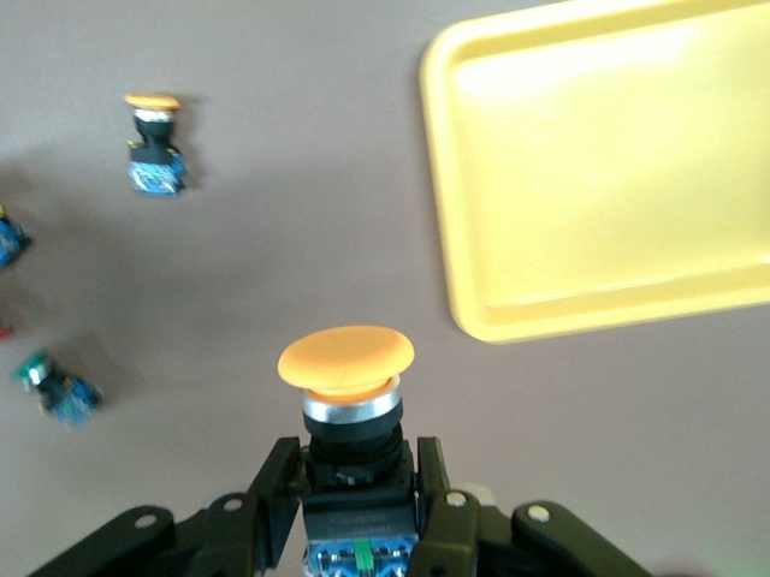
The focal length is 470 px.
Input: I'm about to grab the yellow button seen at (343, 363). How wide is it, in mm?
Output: I'd put it at 39 millimeters.
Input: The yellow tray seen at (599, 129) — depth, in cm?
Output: Its depth is about 38.4 centimeters.
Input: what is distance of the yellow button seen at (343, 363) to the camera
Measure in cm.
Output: It's roughly 13.1 centimeters from the lens.
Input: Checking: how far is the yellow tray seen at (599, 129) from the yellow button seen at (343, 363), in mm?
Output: Roughly 352 millimeters in a straight line.
